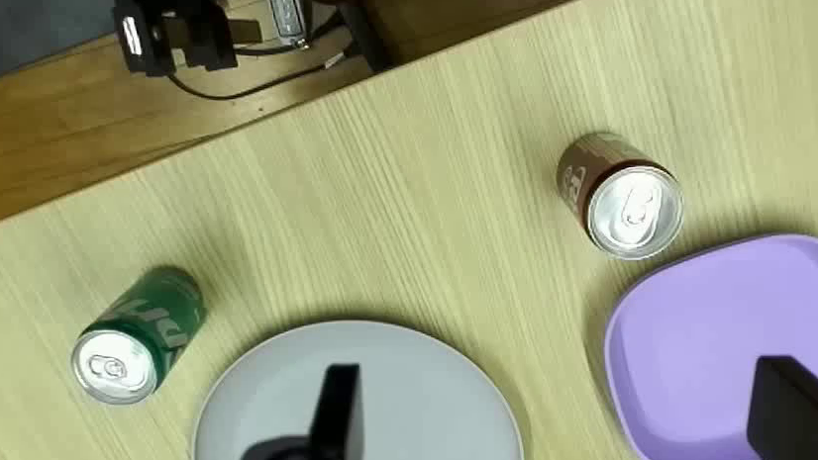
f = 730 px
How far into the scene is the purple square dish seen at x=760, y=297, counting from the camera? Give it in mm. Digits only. 532
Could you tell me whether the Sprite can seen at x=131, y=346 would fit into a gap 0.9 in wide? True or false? False
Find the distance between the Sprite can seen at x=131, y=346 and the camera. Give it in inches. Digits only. 17.7
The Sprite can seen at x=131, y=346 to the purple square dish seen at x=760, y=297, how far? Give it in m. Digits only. 0.437
